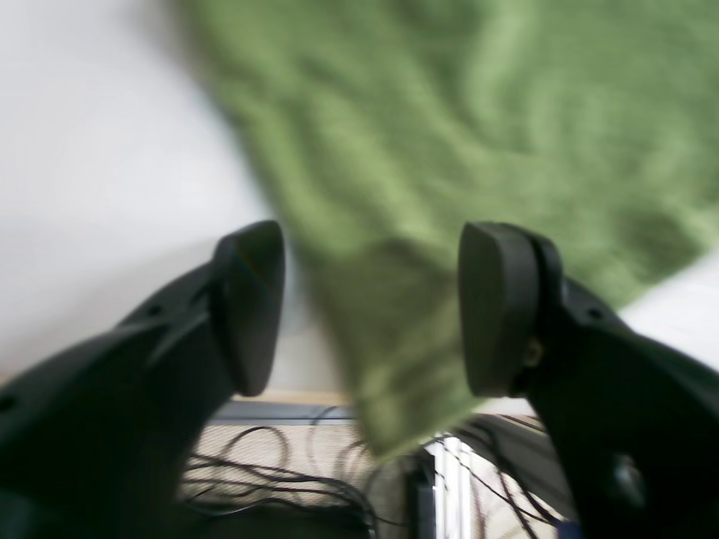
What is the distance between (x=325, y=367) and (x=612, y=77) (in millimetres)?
136

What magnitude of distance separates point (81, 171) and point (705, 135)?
19.9 cm

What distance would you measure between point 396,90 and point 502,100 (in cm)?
3.5

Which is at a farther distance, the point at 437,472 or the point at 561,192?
the point at 437,472

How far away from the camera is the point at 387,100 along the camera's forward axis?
129mm

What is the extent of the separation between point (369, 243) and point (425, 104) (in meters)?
0.049

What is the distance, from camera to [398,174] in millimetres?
125

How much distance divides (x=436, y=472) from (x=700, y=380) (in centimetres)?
82.0

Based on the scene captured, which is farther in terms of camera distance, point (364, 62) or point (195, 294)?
point (364, 62)

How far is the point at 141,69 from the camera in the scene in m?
0.127

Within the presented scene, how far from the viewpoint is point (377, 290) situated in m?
0.118

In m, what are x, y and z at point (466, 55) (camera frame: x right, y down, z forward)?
(0.034, -0.069, 0.130)

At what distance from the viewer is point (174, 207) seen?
4.70 inches

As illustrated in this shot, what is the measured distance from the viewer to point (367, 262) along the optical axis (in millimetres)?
119

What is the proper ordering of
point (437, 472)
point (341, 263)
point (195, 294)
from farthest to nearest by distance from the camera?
point (437, 472), point (341, 263), point (195, 294)

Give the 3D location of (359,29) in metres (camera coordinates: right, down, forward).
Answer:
(0.000, -0.076, 0.130)

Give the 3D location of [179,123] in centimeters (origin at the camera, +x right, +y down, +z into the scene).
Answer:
(-5.3, -4.3, 12.4)

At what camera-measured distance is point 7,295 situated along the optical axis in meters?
0.114

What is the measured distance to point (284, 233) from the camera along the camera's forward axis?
0.392 feet

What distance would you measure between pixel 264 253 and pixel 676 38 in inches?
6.37

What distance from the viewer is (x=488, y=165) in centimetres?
12.7

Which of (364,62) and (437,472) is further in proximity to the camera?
(437,472)

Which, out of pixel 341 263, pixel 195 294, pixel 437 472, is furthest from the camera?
pixel 437 472
